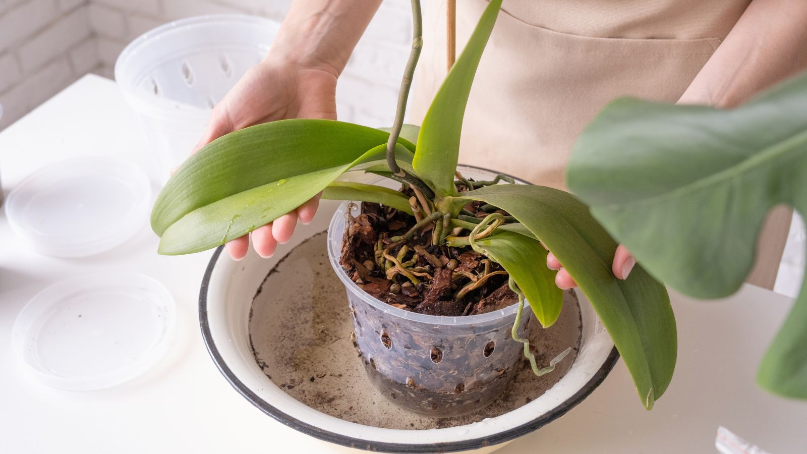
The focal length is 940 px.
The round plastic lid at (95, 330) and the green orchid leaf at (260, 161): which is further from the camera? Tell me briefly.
Probably the round plastic lid.
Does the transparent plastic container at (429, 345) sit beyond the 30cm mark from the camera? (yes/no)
Yes.
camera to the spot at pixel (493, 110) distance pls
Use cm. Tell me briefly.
It's about 93.9cm away.
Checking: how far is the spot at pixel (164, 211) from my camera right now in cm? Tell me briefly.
It's roughly 64.1cm from the lens.
